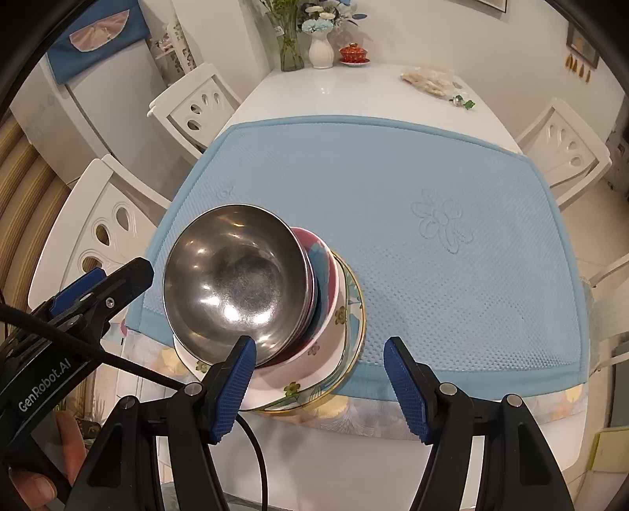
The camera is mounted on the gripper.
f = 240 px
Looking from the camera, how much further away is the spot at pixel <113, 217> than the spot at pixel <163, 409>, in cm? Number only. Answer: 28.0
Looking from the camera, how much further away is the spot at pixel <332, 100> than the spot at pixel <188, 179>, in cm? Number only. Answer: 9.4
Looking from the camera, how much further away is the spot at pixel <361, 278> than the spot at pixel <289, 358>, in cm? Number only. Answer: 11.9
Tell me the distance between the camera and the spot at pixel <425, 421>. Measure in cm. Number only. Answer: 6.2
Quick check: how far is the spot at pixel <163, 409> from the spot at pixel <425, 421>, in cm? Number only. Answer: 9.2
